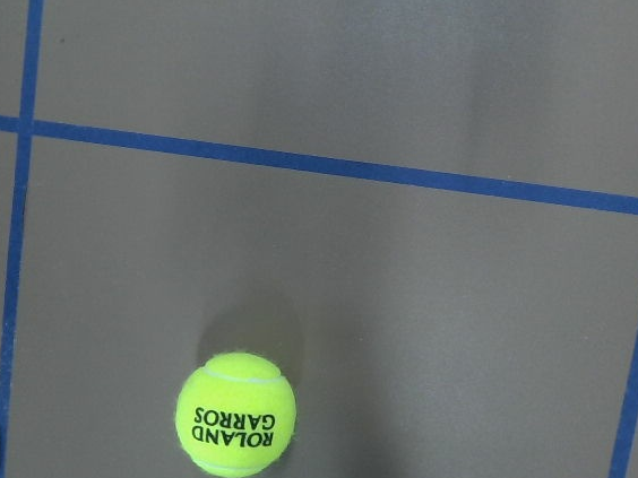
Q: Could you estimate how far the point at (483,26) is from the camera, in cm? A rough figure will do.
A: 30 centimetres
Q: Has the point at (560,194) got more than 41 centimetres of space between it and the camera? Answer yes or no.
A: no
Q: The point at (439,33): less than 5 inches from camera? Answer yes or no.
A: no
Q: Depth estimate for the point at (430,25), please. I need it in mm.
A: 307 millimetres
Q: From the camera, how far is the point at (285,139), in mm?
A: 324 millimetres
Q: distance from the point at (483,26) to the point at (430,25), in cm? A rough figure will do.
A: 3 centimetres
